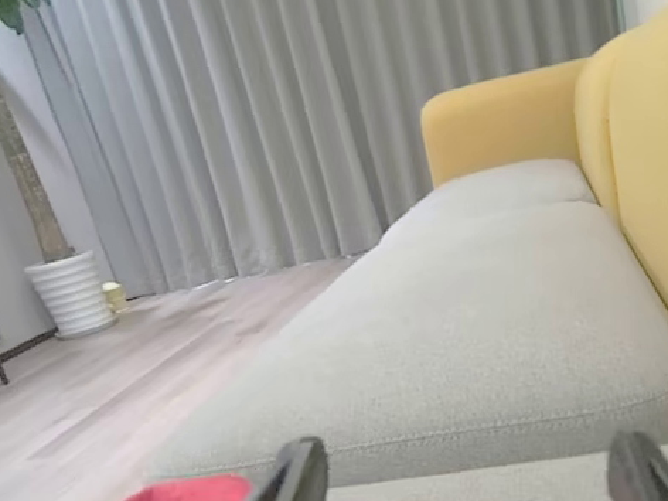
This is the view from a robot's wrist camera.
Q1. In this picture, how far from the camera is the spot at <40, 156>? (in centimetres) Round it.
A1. ~406 centimeters

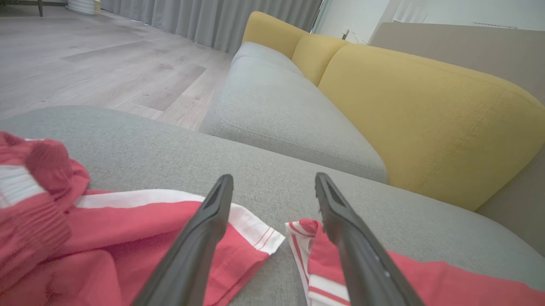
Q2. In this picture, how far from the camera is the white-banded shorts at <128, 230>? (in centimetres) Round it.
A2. ~13 centimeters

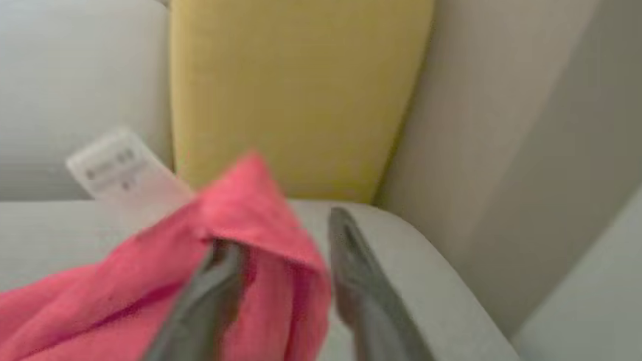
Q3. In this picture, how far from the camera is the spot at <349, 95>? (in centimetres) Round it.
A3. ~45 centimeters

